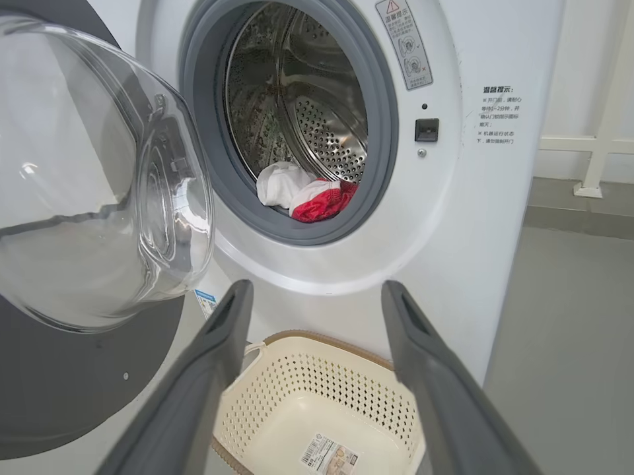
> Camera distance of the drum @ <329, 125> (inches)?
That's 31.4 in.
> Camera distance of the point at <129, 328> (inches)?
That's 13.0 in.
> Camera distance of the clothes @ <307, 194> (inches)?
That's 21.4 in.
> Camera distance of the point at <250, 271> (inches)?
That's 22.5 in.
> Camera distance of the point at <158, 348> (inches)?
That's 14.9 in.
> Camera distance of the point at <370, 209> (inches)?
That's 16.2 in.
